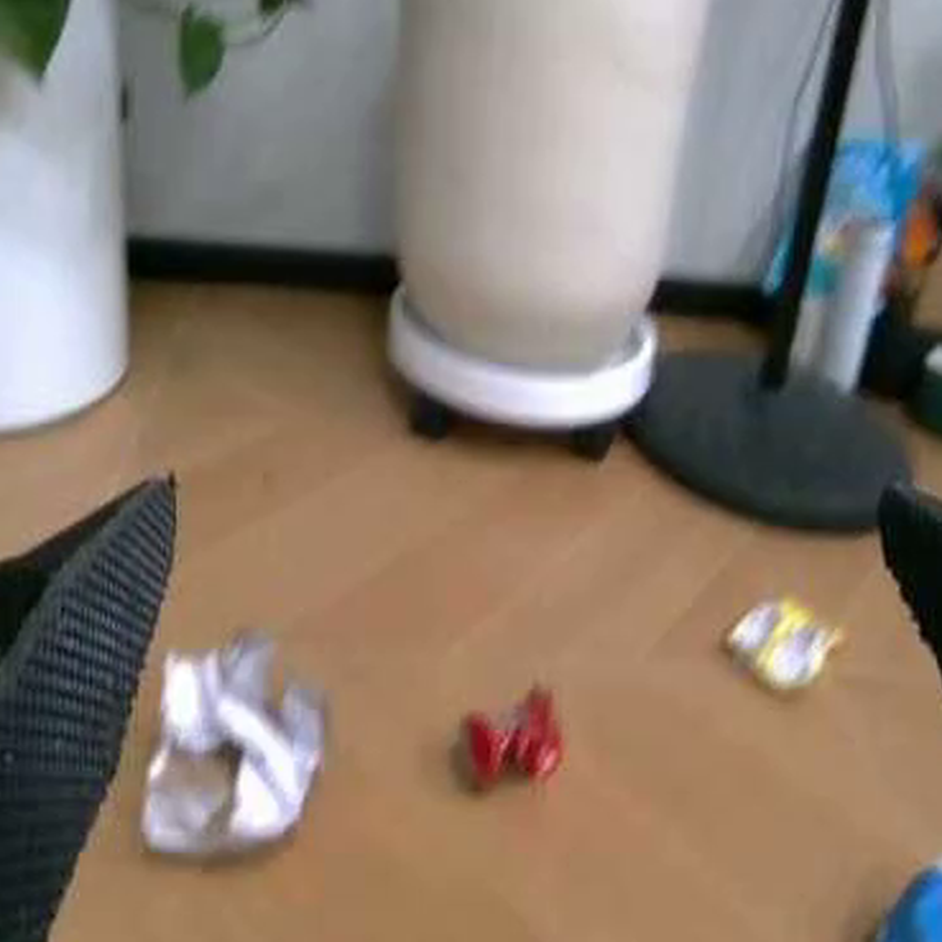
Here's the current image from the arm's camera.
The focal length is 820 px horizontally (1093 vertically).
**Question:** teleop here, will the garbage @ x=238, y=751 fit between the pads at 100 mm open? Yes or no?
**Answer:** no

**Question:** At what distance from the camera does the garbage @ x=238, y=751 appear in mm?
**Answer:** 661 mm

